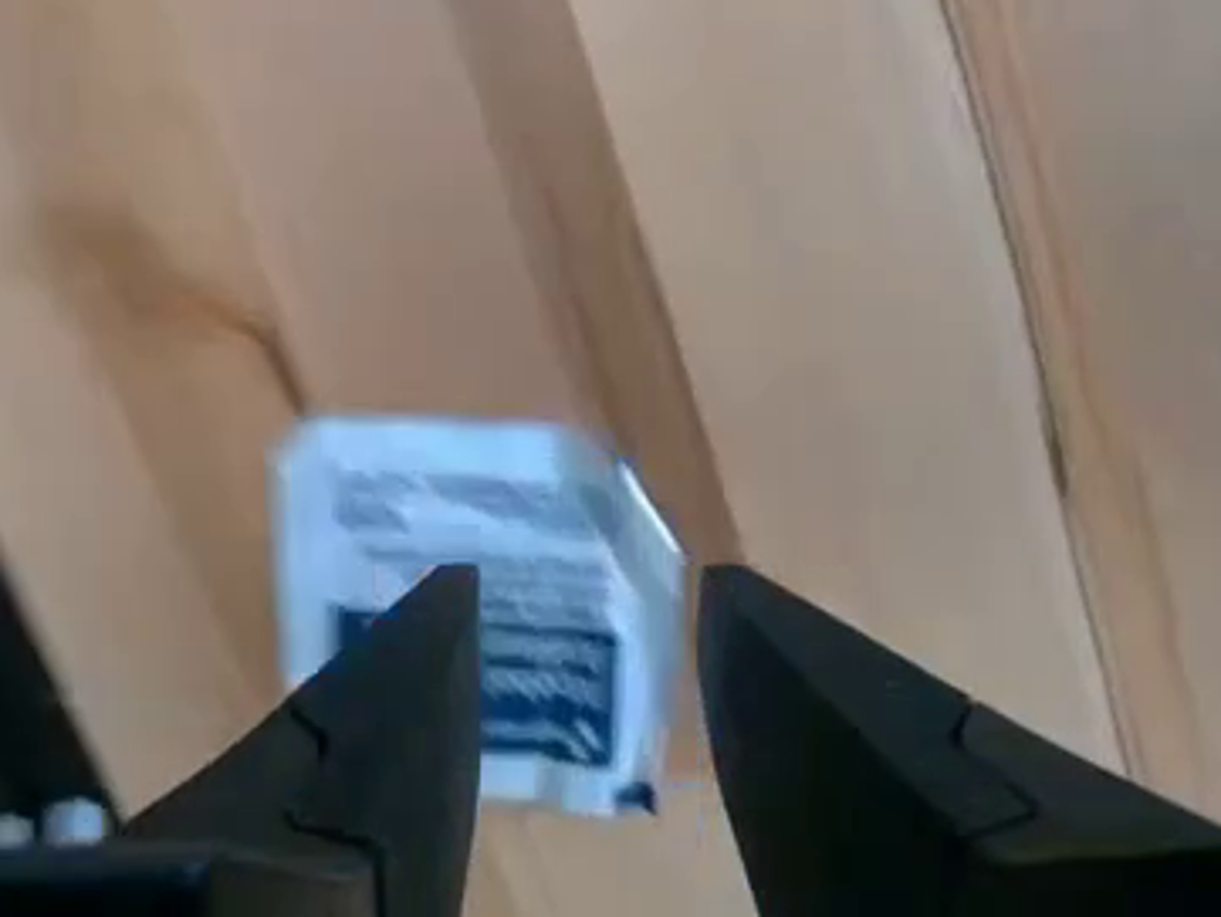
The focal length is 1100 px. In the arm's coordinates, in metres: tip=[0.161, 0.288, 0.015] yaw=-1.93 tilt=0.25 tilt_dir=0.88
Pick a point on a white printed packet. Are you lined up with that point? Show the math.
White printed packet: at (417, 495)
Going straight down, the gripper lands at: (642, 496)
Error right in the image ~ -0.029 m
Error up in the image ~ -0.001 m
Image right, in the arm's axes = (cos(yaw), sin(yaw)) = (cos(-1.93), sin(-1.93)) = (-0.352, -0.936)
Image up, in the arm's axes = (-sin(yaw), cos(yaw)) = (0.936, -0.352)
Move = error right * image right + error up * image up = -0.029 * (-0.352, -0.936) + (-0.001) * (0.936, -0.352) = (0.009, 0.027) m
Goal = tip + move = (0.161, 0.288) + (0.009, 0.027) = (0.170, 0.315) m
Distance to move = sqrt(0.009**2 + 0.027**2) = 0.028 m
Lined up (within 0.02 m)? 0.028 >= 0.02, so no
